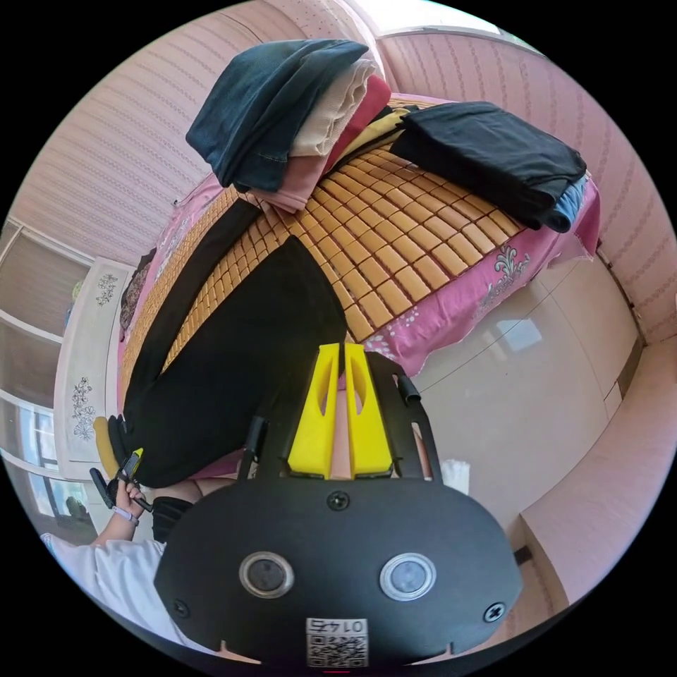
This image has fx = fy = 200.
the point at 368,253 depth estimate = 0.232 metres.
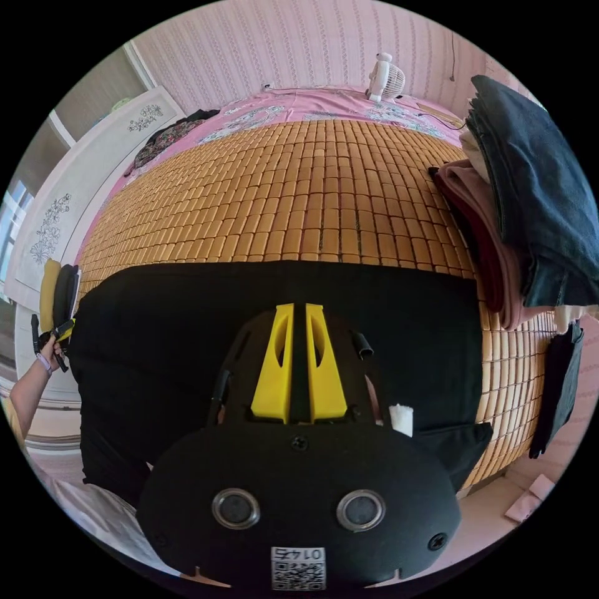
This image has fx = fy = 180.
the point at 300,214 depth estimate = 0.239 metres.
